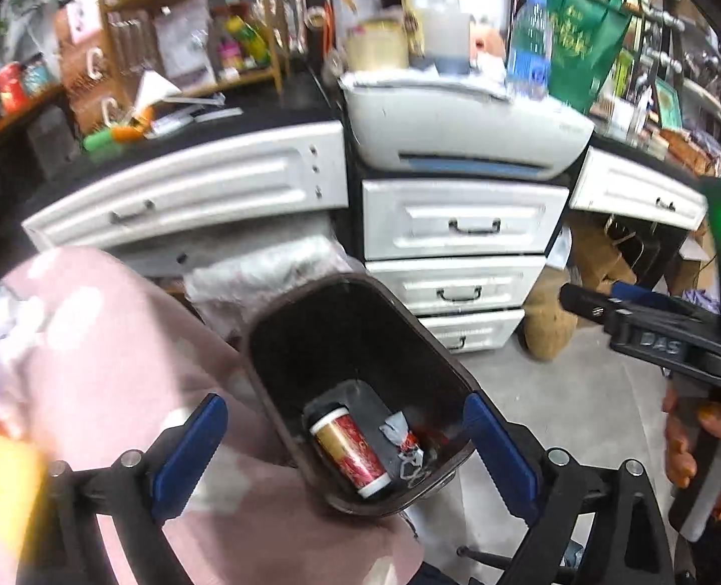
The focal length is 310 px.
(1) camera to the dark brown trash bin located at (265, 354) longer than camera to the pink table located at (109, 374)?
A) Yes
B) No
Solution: A) Yes
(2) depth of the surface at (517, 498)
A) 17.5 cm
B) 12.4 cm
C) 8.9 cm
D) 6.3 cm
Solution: D) 6.3 cm
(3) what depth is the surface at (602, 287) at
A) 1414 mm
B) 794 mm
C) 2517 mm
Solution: B) 794 mm
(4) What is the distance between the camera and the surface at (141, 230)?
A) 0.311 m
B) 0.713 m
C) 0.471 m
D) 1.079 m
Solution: C) 0.471 m
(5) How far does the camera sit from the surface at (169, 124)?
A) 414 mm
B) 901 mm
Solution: A) 414 mm
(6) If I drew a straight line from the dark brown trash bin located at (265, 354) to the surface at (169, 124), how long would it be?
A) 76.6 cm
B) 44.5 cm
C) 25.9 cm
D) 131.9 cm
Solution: B) 44.5 cm
